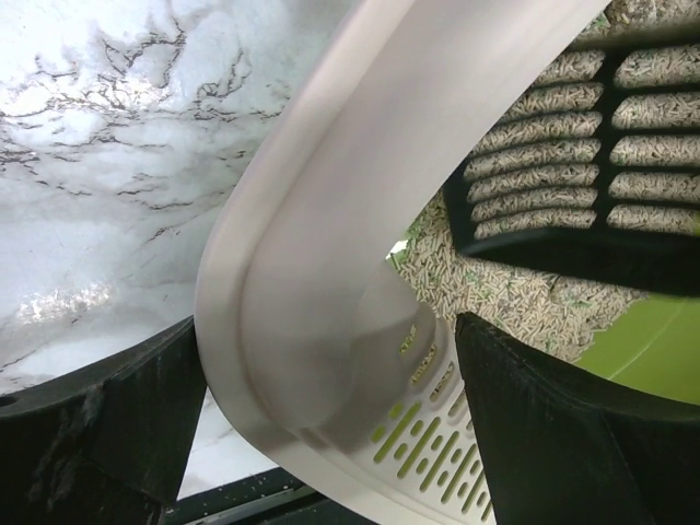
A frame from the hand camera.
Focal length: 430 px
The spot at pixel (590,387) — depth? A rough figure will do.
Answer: Around 0.08m
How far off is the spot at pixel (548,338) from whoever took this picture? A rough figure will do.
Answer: Around 0.28m
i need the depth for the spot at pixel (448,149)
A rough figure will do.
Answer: Around 0.10m
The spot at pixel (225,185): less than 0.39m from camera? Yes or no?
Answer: Yes
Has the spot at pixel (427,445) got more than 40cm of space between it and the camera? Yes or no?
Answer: No
